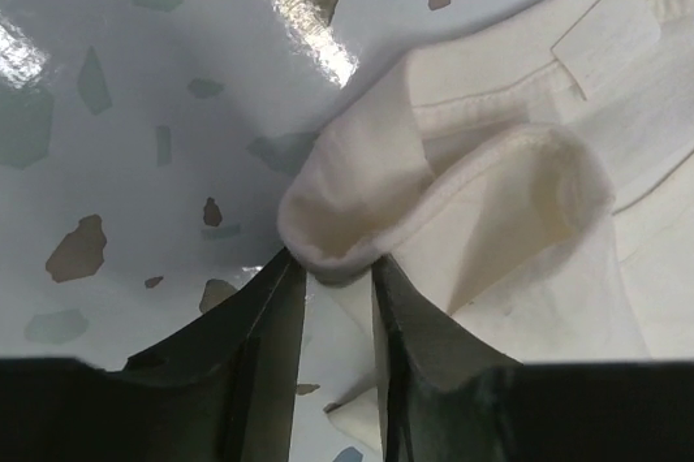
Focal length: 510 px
Input: Which way should the sewn-in white label at column 615, row 33 slide to get closer to the centre of the photo, left or right?
Output: left
Input: Someone facing the camera is told to glance toward the cloth at column 560, row 167. With 12 o'clock straight ahead, should they glance nearer 3 o'clock or 9 o'clock?
Output: 9 o'clock
